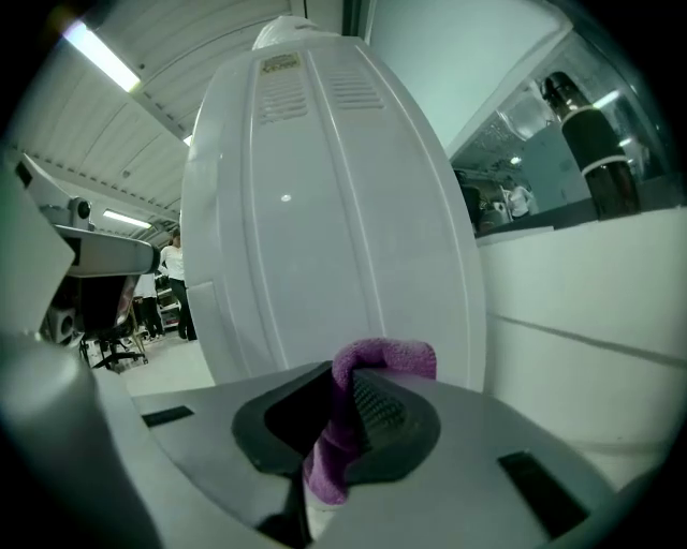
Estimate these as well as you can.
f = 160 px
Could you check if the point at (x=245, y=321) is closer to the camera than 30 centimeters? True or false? True
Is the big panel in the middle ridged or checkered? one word Ridged
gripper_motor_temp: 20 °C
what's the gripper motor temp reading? 20 °C
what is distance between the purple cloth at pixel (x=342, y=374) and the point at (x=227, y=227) Approximately 14.1 centimeters
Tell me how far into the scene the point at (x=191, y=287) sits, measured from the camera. Approximately 11.2 centimeters
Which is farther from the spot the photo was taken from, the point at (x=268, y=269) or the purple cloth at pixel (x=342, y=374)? The point at (x=268, y=269)
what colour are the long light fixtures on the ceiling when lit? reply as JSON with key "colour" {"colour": "white"}
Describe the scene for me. A wrist or gripper camera is looking at a large pale panel with vertical ridges and vent slots, with a fuzzy piece of fabric held in the gripper in front of it. To the left is an indoor workspace with ceiling lights, a wheeled chair and people standing in the background. On the right, a dark cylindrical container stands on a ledge by a reflective surface.
